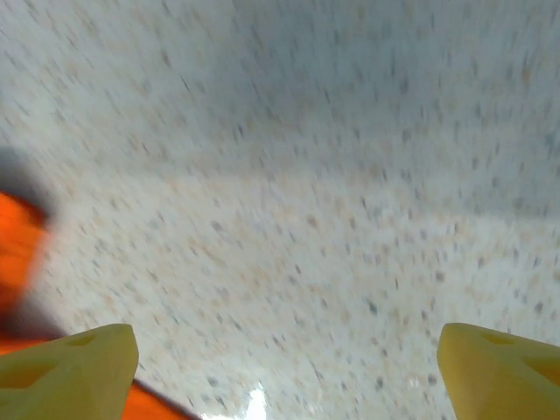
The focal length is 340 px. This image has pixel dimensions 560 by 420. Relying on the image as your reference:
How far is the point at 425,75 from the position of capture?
0.407 feet

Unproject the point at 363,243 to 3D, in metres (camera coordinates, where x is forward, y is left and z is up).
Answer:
(0.134, -0.032, -0.012)

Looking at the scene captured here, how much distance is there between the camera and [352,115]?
130mm

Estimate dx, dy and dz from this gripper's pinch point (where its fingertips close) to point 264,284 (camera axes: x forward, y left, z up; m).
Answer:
(0.050, 0.008, 0.005)

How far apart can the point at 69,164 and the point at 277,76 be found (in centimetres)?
10.1

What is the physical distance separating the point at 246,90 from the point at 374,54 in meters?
0.051

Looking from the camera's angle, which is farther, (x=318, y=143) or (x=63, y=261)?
(x=63, y=261)

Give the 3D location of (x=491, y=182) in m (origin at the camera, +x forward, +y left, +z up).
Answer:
(0.124, -0.077, 0.011)

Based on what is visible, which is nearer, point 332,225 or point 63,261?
point 332,225

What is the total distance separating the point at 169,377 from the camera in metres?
0.155

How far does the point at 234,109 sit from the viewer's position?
137 mm

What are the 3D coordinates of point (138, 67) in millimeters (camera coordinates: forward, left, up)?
(143, 60, 61)

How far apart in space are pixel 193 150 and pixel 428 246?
10.1 cm

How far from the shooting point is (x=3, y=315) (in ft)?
0.545

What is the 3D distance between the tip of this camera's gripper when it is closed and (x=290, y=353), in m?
0.056

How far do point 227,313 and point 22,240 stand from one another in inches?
4.10

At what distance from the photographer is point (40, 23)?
0.149 metres

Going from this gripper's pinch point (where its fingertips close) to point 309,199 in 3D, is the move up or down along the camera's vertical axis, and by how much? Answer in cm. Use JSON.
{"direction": "up", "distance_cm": 4.0}

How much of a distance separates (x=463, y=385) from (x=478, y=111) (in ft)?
0.302

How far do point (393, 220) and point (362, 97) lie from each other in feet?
0.157

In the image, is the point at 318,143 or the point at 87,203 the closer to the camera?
the point at 318,143

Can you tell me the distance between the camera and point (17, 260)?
16.1 centimetres

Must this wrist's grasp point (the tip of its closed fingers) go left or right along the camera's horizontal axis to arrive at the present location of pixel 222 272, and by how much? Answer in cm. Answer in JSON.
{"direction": "left", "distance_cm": 2.6}

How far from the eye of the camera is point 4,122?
0.157 metres

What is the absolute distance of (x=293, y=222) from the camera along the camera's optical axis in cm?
13.8
